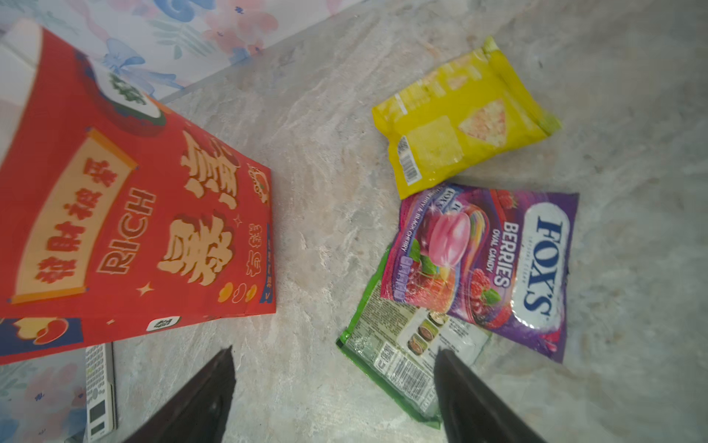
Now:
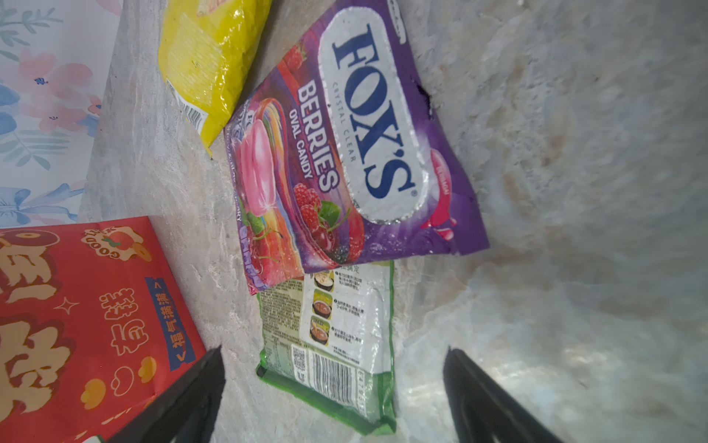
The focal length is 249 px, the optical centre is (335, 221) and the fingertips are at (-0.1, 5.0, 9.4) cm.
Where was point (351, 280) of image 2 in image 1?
[460, 330]
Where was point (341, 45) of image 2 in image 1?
[543, 221]
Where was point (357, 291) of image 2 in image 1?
[460, 338]
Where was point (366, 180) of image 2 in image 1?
[526, 296]
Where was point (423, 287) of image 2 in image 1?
[503, 359]
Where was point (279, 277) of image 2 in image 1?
[424, 304]
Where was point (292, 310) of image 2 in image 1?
[397, 321]
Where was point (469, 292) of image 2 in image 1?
[531, 377]
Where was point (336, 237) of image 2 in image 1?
[487, 310]
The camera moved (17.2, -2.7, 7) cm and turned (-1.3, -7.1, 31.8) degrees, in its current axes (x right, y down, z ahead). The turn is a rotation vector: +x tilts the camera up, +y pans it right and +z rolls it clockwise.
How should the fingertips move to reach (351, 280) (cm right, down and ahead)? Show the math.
In image 1: (460, 330)
Lens distortion: small
With the camera's turn undone = (460, 330) rotated by (1.3, 7.1, -31.8) degrees = (541, 236)
Disparity in x = 541 − 351 = 190 px
Pixels from centre = 541 − 335 = 206 px
Depth = (focal length × move right − pixels from centre × move ahead) / disparity = (249 × 17.2 − 206 × 7) / 190 = (4282.8 − 1442) / 190 = 2840.8 / 190 = 15.0 cm
Right of the camera ≈ 1.0 cm
Down from the camera ≈ 3.3 cm
From the fingertips = (right, down, depth) − fingertips = (1.0, 3.3, 15.0) − (-0.1, 5.0, 9.4) = (1.1, -1.7, 5.6) cm
Between the fingers? no
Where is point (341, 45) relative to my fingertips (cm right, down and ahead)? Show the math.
In image 1: (543, 221)
Lens distortion: small
With the camera's turn undone = (543, 221) rotated by (1.3, 7.1, -31.8) degrees = (563, 83)
Disparity in x = 563 − 341 = 222 px
Pixels from centre = 563 − 335 = 228 px
Depth = (focal length × move right − pixels from centre × move ahead) / disparity = (249 × 17.2 − 228 × 7) / 222 = (4282.8 − 1596) / 222 = 2686.8 / 222 = 12.1 cm
Right of the camera ≈ 0.3 cm
Down from the camera ≈ -8.0 cm
From the fingertips = (right, down, depth) − fingertips = (0.3, -8.0, 12.1) − (-0.1, 5.0, 9.4) = (0.4, -13.0, 2.7) cm
Between the fingers? no
